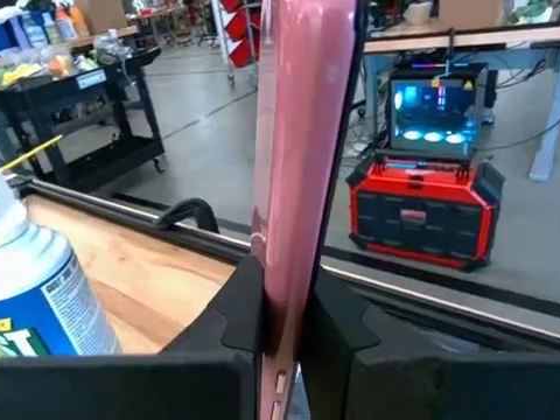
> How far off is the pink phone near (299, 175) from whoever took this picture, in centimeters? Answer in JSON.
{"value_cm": 6.1}
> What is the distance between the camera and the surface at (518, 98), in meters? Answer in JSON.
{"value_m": 3.244}
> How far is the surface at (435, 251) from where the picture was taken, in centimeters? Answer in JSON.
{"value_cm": 160.6}
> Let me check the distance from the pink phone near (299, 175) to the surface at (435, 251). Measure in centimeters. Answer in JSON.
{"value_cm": 167.4}
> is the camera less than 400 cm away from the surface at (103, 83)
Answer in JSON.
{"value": true}
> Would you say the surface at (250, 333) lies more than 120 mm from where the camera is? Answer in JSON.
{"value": false}
